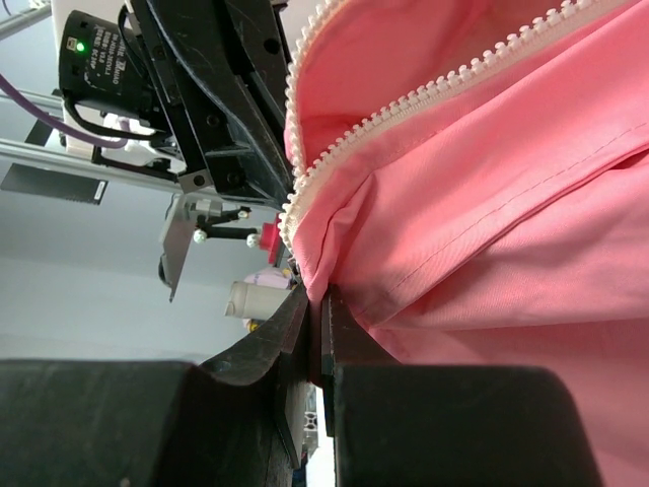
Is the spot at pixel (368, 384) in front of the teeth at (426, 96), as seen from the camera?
Yes
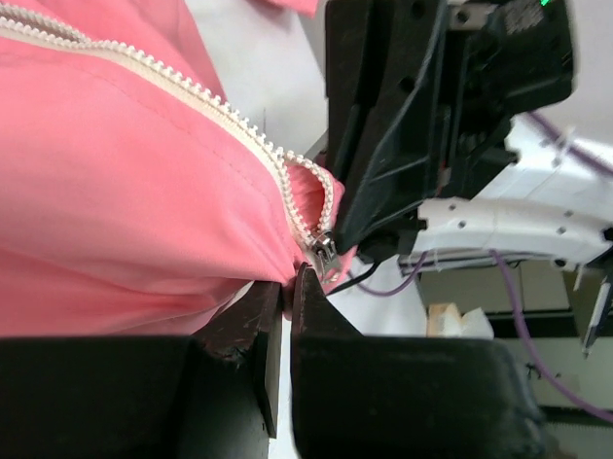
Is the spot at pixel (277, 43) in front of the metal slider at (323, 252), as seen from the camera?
No
